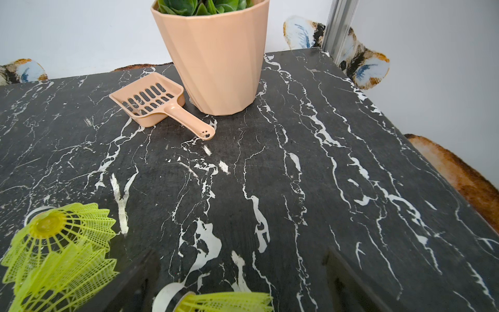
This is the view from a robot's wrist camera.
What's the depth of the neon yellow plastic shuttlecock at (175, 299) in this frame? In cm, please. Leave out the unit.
12.0

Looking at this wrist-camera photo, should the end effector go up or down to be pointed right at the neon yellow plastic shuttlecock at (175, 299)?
down

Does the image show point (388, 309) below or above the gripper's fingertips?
below

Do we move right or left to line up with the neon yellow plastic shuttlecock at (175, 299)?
left

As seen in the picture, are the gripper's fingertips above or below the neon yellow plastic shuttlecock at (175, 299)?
above

